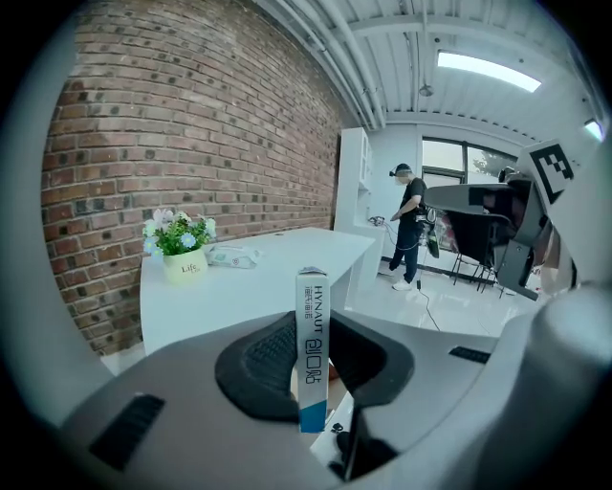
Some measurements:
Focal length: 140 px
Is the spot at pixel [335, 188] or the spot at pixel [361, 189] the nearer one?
The spot at pixel [335, 188].
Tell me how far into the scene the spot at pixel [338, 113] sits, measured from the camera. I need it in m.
1.40 m.
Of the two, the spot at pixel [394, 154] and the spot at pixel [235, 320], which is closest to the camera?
The spot at pixel [235, 320].
